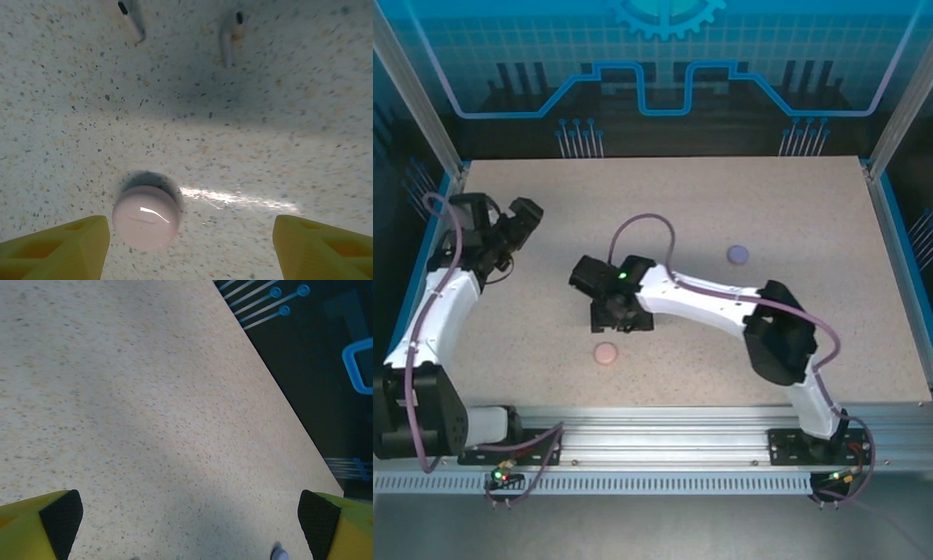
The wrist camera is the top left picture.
(1) Do we move right or left to line up with the round pale pink charging case near [146, 217]?
Solution: left
(2) I need the approach-axis distance from the fingertips to the round pale pink charging case near [146, 217]. (Unit: cm) Digits only.
Solution: 5
